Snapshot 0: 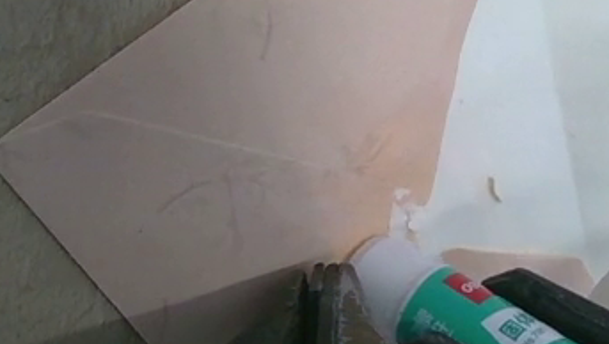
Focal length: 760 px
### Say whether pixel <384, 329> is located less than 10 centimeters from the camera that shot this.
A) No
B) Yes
A)

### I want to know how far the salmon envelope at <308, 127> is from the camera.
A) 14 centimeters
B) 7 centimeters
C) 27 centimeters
A)

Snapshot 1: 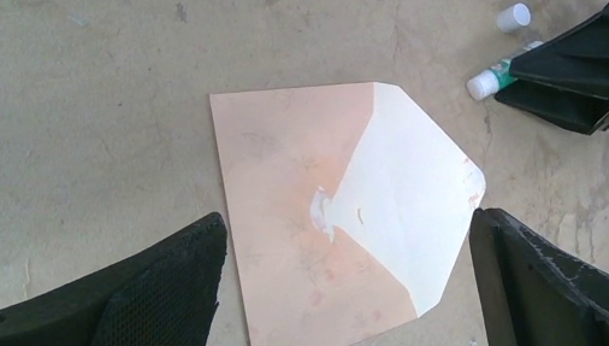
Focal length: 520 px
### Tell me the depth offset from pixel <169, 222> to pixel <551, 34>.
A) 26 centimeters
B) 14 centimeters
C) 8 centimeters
B)

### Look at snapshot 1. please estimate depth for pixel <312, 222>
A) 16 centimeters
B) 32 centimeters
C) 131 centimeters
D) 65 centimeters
B)

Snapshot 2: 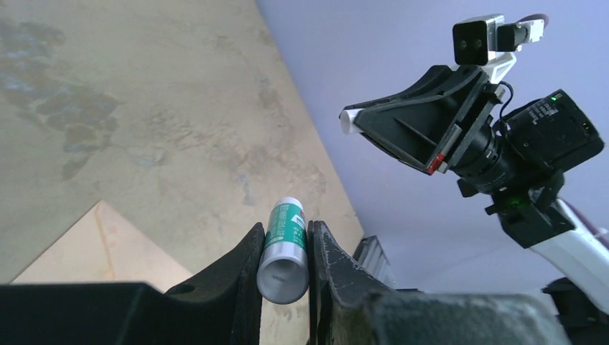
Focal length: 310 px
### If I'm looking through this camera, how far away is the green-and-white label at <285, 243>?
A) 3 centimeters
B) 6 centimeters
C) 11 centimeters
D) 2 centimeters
C)

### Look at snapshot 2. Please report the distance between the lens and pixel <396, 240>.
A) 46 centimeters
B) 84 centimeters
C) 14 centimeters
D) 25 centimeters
B)

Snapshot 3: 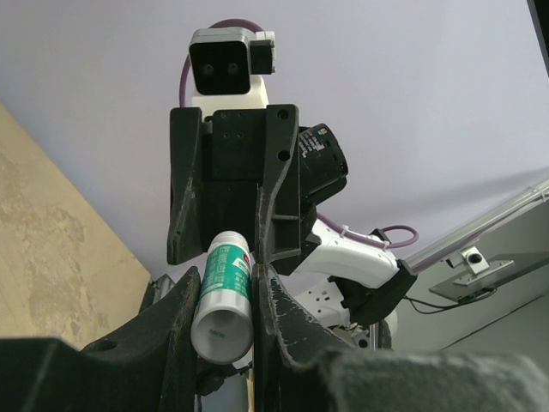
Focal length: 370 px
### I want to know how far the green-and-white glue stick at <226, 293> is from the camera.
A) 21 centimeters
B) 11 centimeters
B)

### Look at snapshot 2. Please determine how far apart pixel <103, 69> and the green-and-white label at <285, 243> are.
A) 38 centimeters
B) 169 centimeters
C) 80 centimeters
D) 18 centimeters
A)

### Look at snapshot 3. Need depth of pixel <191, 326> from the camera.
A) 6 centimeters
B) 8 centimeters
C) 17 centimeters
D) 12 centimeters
B)

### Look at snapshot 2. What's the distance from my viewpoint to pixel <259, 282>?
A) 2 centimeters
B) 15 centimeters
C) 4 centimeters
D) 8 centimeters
D)

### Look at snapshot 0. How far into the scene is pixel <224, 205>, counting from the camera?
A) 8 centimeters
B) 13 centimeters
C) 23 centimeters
B)

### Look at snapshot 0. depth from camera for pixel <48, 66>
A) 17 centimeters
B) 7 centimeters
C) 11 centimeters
C)

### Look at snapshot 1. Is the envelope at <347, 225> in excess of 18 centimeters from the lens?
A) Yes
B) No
A)

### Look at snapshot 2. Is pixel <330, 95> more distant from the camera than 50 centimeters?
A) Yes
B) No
A)

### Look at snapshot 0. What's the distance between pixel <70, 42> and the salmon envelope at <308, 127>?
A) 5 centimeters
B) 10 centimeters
A)

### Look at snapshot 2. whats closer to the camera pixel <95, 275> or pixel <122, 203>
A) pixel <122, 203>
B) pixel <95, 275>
B)

